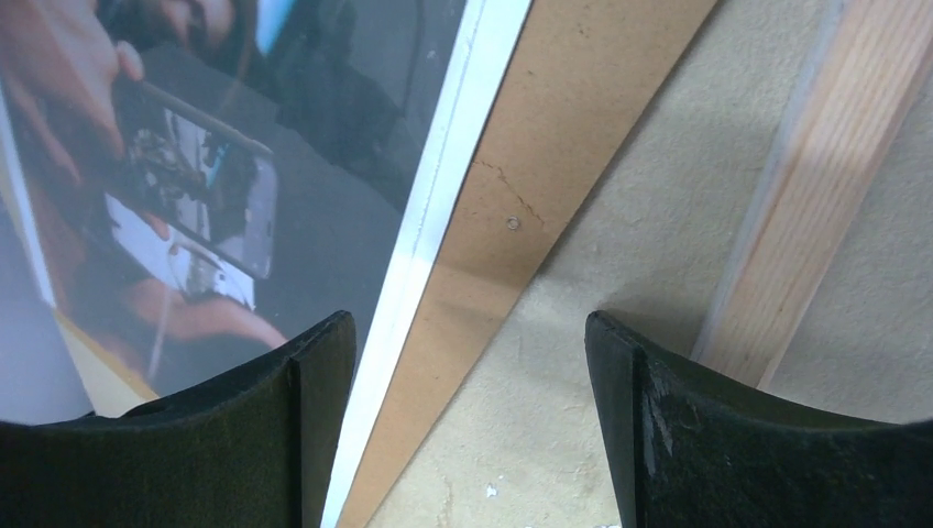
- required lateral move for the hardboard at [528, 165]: Right.
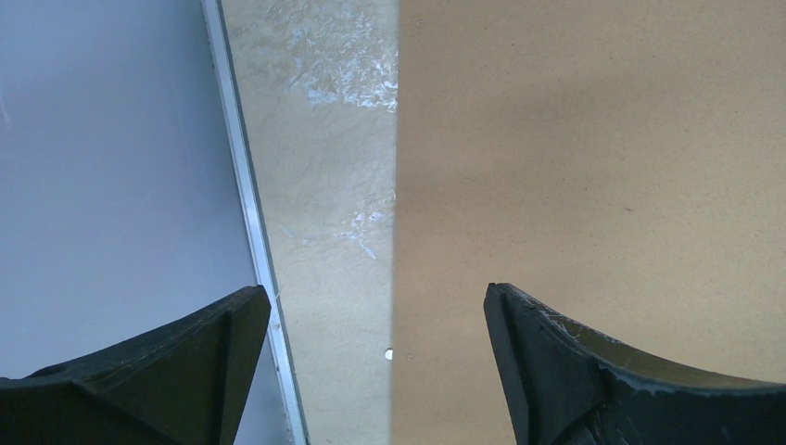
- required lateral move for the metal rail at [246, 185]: Left.
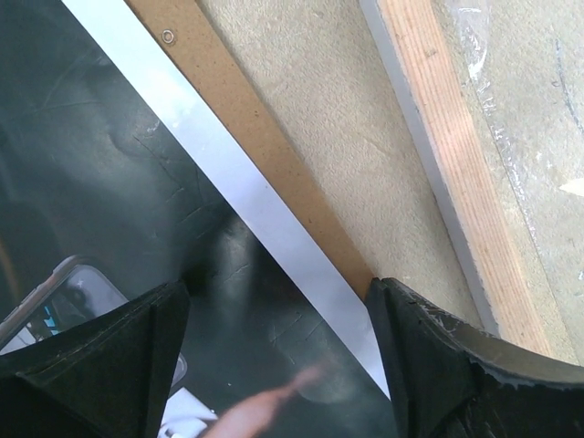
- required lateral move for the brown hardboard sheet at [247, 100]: Left.
